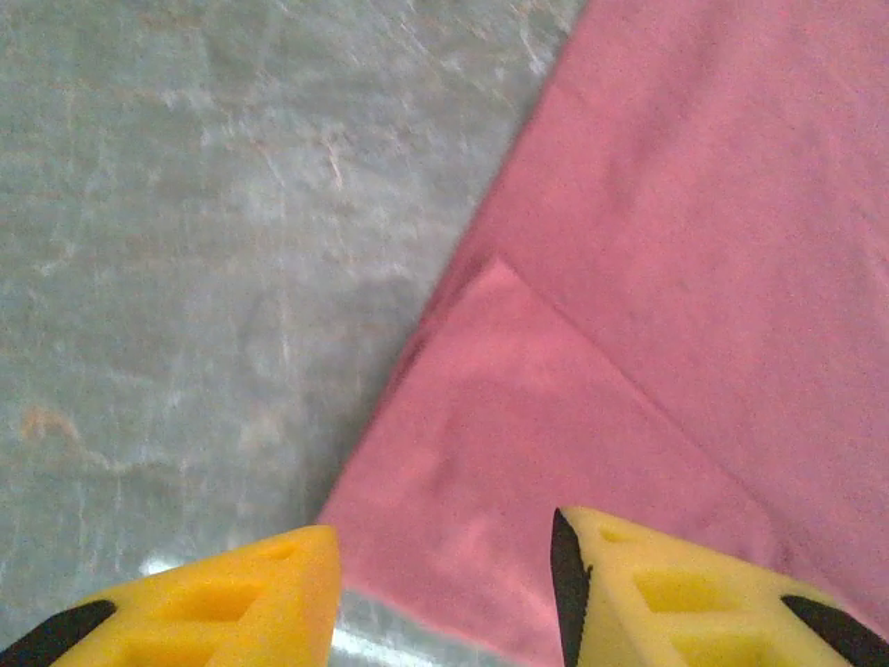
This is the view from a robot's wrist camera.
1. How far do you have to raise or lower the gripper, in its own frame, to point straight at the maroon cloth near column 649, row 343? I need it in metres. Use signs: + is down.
0.025
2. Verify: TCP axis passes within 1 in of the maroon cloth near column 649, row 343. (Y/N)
N
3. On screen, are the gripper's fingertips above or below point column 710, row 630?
above
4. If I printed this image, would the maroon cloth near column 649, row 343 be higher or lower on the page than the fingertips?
higher
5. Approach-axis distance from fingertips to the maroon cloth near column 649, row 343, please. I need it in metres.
0.124
